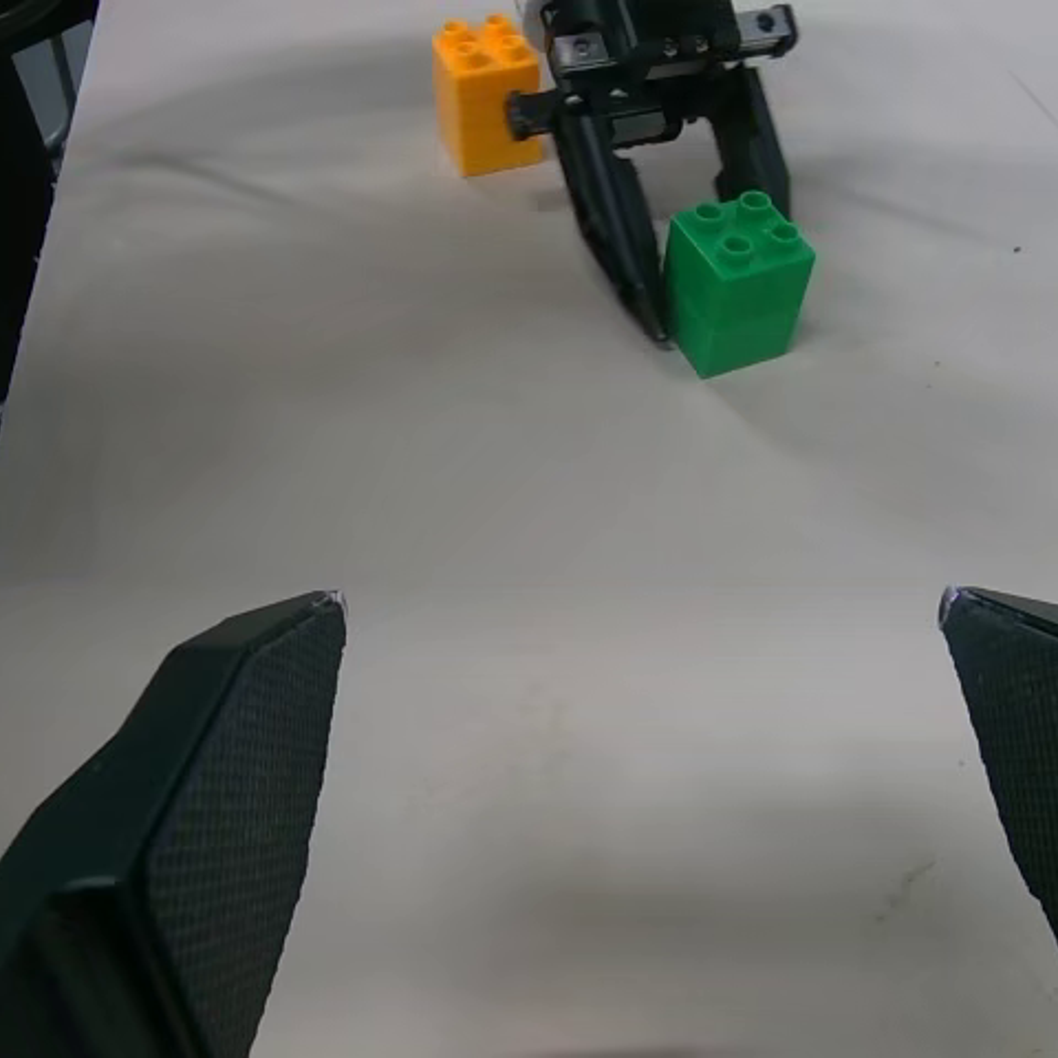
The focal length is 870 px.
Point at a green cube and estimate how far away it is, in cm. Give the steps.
Position in the image: (737, 283)
Edges: (721, 201), (759, 362)
Span in the image = √((759 − 721)² + (362 − 201)²) = 165 px
Real span ≈ 4.8 cm
Depth = focal length × real span ÷ span in the image = 870 × 4.8 ÷ 165 = 25.3 cm
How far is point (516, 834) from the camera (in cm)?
17.7
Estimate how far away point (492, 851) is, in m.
0.174
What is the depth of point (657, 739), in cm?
18.9
